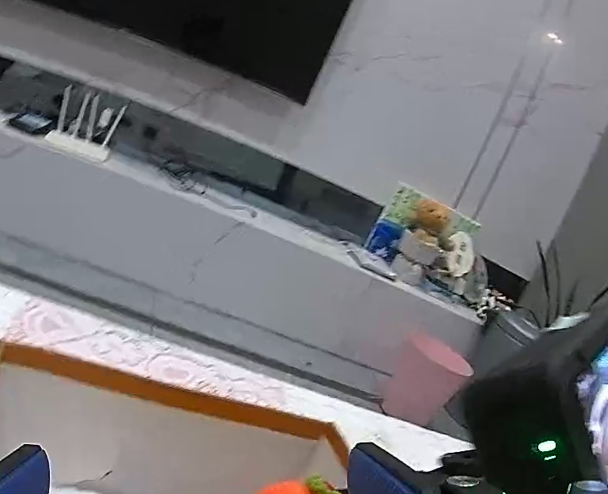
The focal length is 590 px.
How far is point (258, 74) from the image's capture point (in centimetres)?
177.9

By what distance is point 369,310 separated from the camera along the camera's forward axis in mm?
1924

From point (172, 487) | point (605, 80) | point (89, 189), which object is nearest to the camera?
point (172, 487)

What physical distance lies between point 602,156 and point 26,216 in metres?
2.169

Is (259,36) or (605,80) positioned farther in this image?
(605,80)

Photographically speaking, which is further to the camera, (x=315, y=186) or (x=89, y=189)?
(x=315, y=186)

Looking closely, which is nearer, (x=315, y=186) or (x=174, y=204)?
(x=174, y=204)

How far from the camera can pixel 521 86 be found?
6.769 ft

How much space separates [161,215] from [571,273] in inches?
67.68

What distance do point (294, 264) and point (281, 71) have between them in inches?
23.49

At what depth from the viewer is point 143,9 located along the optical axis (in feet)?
5.392

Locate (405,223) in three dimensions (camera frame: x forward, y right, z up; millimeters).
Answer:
(2094, 361, 88)

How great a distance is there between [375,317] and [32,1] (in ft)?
4.961

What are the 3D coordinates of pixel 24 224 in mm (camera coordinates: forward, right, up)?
(1617, -815, 79)

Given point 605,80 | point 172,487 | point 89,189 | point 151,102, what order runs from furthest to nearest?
point 605,80 → point 151,102 → point 89,189 → point 172,487

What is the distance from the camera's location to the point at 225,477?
355 millimetres

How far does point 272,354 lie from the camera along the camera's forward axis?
173.4 cm

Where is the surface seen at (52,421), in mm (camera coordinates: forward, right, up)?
(307, -142, -99)

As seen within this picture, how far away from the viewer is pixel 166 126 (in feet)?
6.163

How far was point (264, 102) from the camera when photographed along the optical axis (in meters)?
1.910

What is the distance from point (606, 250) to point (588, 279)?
0.498 ft

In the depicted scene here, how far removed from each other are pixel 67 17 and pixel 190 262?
0.887m

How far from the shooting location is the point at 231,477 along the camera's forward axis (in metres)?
0.356
